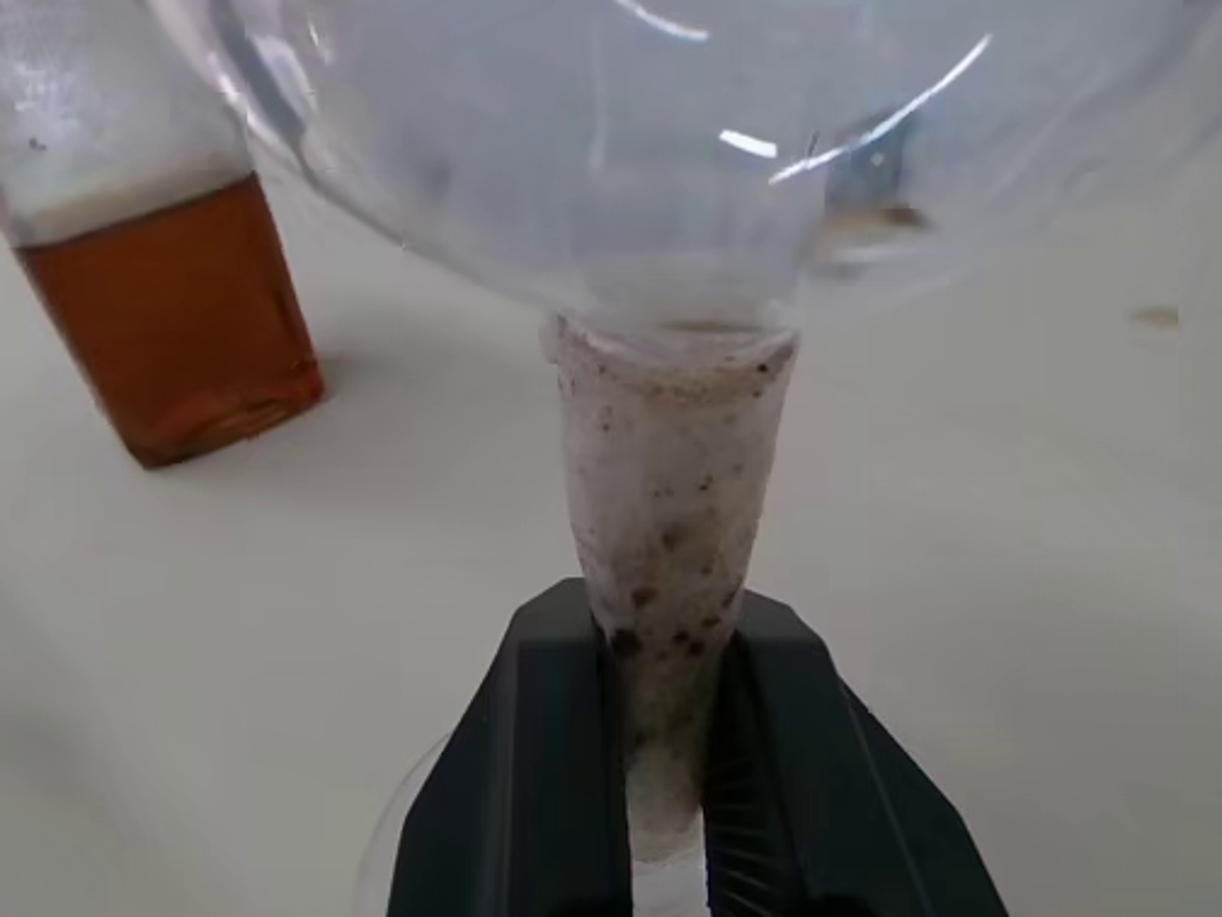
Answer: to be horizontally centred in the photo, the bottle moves right.
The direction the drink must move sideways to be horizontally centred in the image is right.
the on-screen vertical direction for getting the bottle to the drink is down
